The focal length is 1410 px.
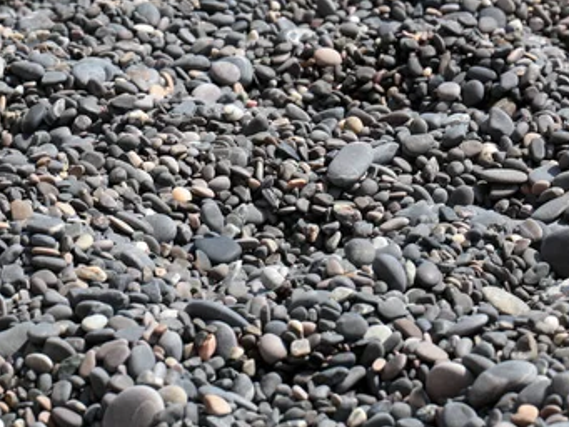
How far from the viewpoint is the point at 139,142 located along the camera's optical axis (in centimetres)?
284

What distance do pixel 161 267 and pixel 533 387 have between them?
739 millimetres

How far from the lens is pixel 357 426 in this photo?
2261mm

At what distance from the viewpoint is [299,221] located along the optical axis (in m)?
2.74

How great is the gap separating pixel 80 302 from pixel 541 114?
1119 mm

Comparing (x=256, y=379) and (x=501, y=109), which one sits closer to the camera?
(x=256, y=379)

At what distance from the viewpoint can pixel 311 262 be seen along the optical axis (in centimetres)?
263

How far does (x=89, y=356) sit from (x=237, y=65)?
1017 mm

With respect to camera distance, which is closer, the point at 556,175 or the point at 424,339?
the point at 424,339

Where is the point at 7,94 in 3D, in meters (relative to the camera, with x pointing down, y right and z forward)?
(-0.26, -0.59, 3.02)

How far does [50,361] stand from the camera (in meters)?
2.32

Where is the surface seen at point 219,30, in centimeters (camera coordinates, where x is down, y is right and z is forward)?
(-42, -15, 327)

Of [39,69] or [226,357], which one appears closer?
[226,357]

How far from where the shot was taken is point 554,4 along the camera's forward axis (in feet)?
11.2

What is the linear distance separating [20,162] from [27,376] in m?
0.61

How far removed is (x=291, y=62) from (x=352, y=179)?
1.55 ft

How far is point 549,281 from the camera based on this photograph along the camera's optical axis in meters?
2.54

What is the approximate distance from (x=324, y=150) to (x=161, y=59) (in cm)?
51

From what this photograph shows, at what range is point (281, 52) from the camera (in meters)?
3.19

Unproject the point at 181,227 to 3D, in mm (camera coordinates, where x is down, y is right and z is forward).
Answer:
(27, -198, 2697)

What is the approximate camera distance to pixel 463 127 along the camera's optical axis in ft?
9.67
